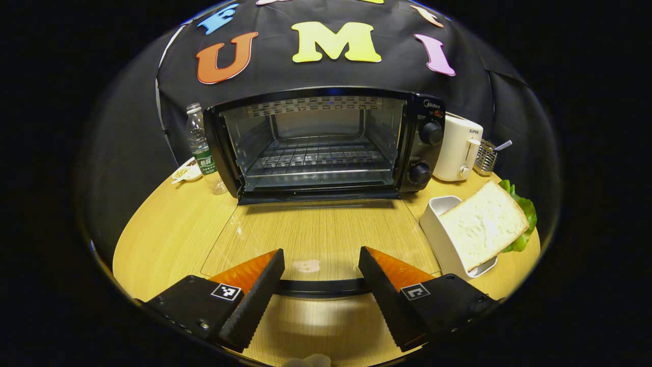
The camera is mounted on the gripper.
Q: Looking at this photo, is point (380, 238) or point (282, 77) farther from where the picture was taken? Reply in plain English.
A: Point (282, 77) is the more distant one.
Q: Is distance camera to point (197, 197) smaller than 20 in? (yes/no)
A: Yes.
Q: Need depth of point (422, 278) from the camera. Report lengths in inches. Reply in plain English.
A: Around 3 in.
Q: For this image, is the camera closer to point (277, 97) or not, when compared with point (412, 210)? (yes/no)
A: Yes.
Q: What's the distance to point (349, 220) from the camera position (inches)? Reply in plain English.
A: Looks like 9 in.
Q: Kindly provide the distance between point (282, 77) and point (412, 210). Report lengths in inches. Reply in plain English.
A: I get 24 in.
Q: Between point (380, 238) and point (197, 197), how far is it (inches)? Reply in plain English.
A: About 15 in apart.
